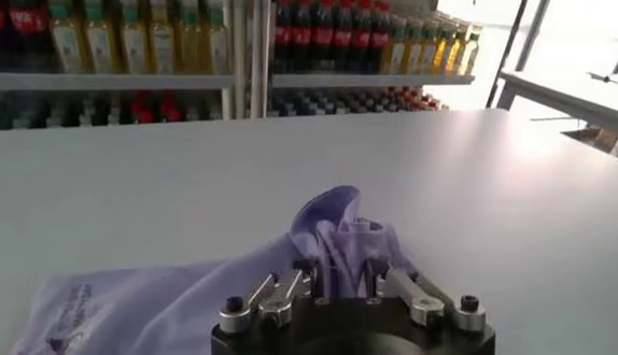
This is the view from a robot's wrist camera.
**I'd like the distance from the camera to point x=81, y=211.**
34.3cm

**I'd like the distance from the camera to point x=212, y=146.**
48.6cm

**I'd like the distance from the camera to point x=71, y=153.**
43.0cm

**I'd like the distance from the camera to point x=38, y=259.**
28.7cm

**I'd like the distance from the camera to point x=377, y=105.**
138.4cm

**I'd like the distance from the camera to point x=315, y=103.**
129.8cm

